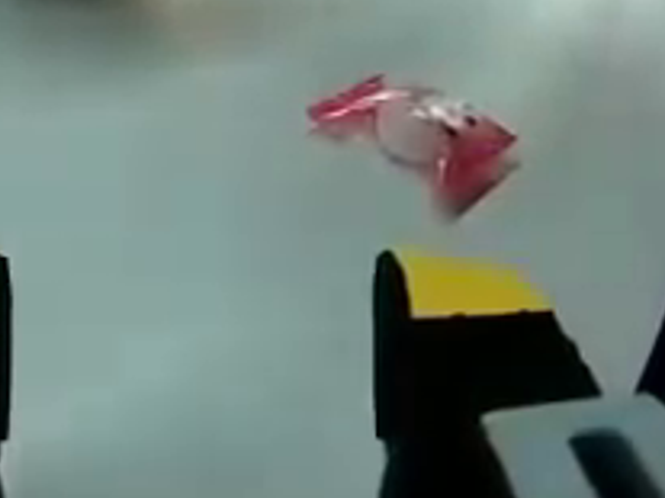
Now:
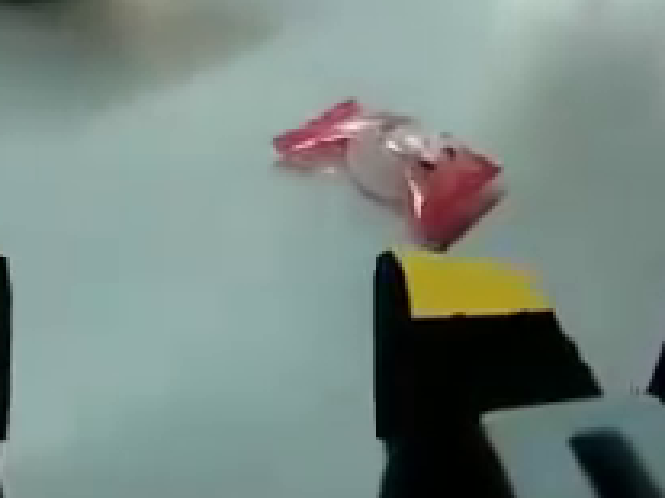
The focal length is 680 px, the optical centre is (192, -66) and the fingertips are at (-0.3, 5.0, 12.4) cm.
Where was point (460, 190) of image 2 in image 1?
[480, 155]
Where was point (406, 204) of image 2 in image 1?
[430, 167]
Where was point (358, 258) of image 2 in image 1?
[367, 247]
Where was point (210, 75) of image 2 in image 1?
[242, 57]
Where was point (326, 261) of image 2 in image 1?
[342, 239]
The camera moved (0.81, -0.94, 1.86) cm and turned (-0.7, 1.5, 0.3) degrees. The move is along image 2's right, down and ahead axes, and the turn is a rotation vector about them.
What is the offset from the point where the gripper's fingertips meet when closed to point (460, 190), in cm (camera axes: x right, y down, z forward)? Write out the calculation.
In image 1: (480, 155)
Lens distortion: too large to triangulate
Estimated depth ~ 20.6 cm
Right of the camera ~ 9.1 cm
Down from the camera ~ 8.7 cm
Offset = (right, down, depth) - fingertips = (9.1, 8.7, 20.6) - (-0.3, 5.0, 12.4) = (9.4, 3.7, 8.2) cm
Would closing now pinch that exact spot? no
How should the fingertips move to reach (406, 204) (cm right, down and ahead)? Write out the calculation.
In image 1: (430, 167)
Lens distortion: too large to triangulate
Estimated depth ~ 20.6 cm
Right of the camera ~ 7.1 cm
Down from the camera ~ 9.0 cm
Offset = (right, down, depth) - fingertips = (7.1, 9.0, 20.6) - (-0.3, 5.0, 12.4) = (7.4, 4.0, 8.2) cm
Would closing now pinch that exact spot? no
